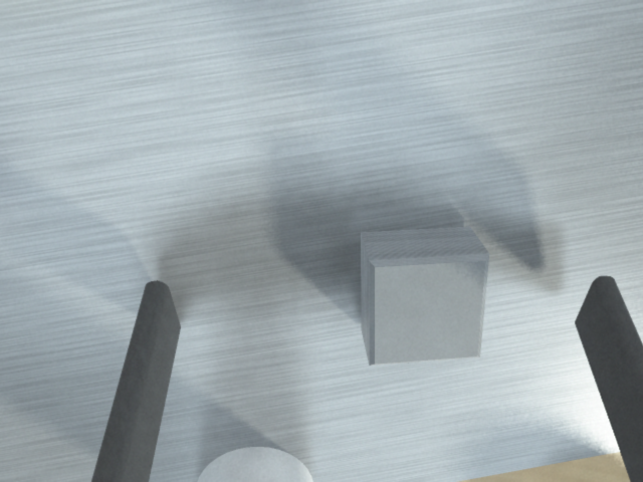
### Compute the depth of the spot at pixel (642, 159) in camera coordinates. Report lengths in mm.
roughly 128 mm

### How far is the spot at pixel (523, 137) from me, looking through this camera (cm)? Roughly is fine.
roughly 12 cm

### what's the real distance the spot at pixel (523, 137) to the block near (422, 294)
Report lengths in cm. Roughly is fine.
roughly 4 cm

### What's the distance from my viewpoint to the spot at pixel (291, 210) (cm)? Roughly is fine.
roughly 13 cm

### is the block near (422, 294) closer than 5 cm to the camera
no

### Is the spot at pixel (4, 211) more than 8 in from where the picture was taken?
no

